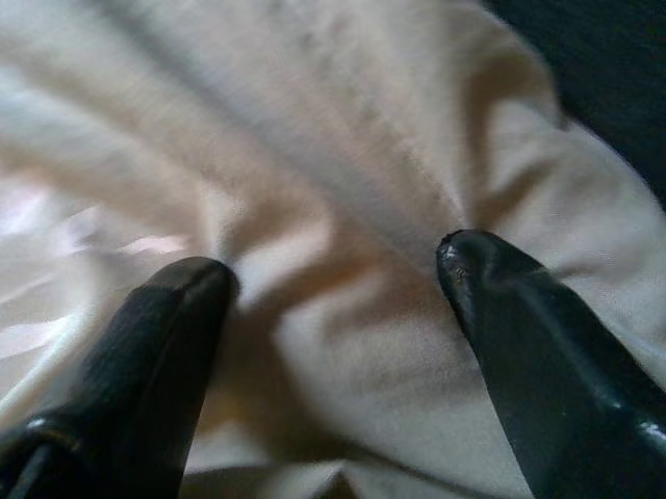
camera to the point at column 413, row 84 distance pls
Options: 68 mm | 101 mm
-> 101 mm
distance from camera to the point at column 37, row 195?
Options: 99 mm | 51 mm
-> 99 mm
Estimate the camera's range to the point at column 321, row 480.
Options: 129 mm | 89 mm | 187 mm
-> 89 mm
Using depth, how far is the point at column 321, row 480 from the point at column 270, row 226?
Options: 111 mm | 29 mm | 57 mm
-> 57 mm
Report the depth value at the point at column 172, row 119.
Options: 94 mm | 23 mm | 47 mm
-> 94 mm
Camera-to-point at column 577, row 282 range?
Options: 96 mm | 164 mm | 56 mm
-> 96 mm
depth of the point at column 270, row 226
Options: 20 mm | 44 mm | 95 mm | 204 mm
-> 95 mm
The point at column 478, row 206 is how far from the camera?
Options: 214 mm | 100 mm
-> 100 mm
